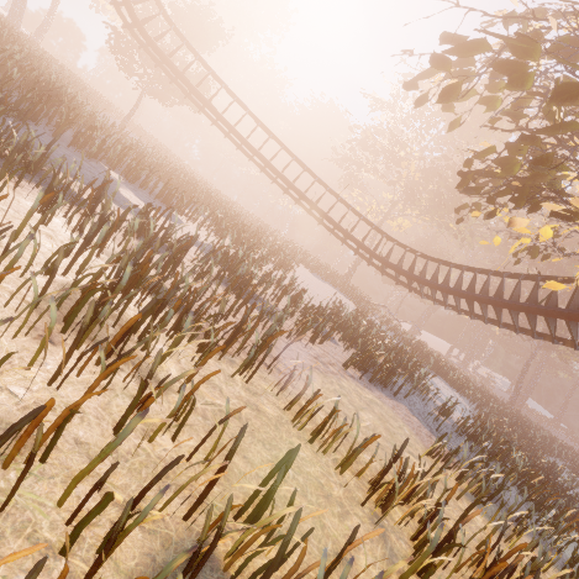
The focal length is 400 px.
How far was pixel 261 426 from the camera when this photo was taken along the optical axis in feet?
22.8

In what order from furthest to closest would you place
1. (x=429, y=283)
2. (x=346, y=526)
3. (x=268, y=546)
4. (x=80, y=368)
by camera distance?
1. (x=429, y=283)
2. (x=346, y=526)
3. (x=80, y=368)
4. (x=268, y=546)

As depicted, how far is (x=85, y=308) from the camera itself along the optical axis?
651cm

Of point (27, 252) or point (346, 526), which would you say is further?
point (27, 252)

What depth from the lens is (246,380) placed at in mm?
7937

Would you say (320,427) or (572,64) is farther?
(320,427)

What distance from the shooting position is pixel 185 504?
176 inches

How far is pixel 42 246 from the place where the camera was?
7274mm

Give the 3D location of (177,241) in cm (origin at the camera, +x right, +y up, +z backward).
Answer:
(-288, 124, -1031)

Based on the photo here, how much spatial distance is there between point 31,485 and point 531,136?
899cm

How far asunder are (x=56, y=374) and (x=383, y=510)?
19.2ft

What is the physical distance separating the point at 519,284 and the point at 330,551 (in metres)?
13.0

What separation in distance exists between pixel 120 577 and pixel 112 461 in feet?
3.95

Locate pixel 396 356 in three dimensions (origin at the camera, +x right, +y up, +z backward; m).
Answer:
(6.12, -3.78, -22.19)

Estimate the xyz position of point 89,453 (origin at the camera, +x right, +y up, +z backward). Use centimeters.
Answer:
(-208, -172, -423)

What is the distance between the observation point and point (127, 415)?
4.57 meters

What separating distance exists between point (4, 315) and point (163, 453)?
2689mm

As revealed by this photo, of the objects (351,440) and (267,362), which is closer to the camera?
(351,440)

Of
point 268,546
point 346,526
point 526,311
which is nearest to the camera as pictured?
point 268,546

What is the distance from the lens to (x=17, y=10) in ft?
110

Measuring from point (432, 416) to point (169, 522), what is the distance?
14.8m

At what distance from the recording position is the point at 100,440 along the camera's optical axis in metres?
4.47

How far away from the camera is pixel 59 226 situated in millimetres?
8415
